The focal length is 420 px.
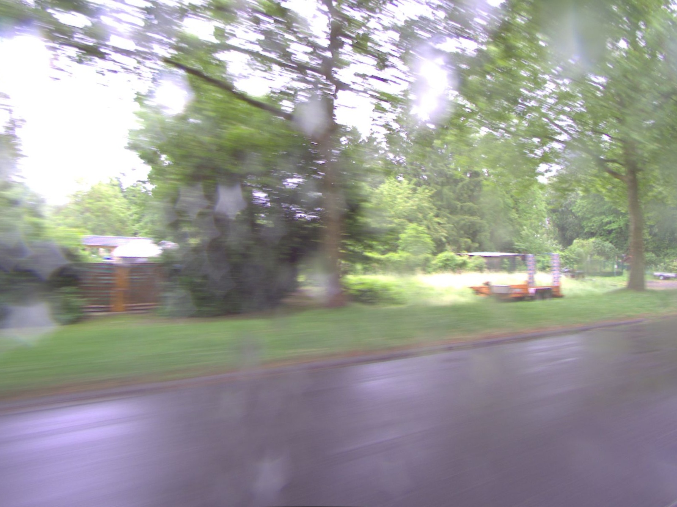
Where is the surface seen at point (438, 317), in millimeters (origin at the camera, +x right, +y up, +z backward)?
(1916, -1190, -8184)

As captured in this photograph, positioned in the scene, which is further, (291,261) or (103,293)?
(291,261)

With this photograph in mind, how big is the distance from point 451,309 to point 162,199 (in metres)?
11.2

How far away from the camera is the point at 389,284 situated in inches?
839

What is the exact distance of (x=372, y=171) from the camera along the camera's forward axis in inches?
663

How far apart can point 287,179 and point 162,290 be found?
22.5 feet

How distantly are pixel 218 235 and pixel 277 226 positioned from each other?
2.64m

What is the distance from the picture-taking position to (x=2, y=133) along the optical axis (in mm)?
15726

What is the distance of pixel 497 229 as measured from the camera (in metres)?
57.3

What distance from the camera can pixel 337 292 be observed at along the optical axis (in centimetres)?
1046

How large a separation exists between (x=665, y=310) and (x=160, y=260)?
17.2 meters

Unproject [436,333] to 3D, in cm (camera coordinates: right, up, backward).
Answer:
(167, -132, -726)

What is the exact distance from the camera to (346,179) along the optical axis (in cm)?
1929

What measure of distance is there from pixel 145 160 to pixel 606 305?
697 inches

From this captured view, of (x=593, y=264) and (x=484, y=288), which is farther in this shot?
(x=593, y=264)

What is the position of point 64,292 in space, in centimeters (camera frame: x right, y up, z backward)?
(-1012, -138, -1486)

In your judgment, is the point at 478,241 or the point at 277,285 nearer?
the point at 277,285

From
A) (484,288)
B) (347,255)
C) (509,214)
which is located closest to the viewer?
(347,255)

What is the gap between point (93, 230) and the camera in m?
45.4

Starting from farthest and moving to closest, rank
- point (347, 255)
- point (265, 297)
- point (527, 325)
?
point (347, 255) → point (265, 297) → point (527, 325)

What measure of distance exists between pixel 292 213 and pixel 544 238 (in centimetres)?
3868

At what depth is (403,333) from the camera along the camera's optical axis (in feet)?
22.8

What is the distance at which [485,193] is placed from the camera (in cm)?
5455
